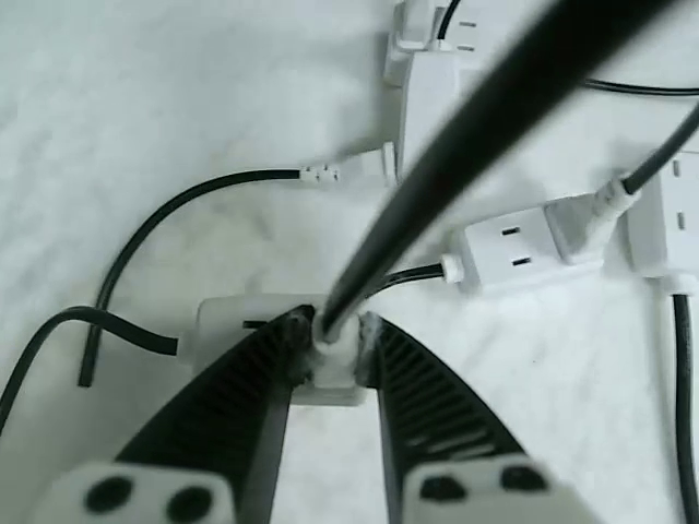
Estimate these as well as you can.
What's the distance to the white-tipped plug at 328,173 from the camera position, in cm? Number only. 19.2
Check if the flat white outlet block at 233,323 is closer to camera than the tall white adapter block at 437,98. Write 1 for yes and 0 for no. 1
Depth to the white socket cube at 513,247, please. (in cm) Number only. 17.7
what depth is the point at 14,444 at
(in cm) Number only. 17.1
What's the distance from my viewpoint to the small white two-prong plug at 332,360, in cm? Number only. 12.1
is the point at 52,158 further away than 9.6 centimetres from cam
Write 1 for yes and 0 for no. 1
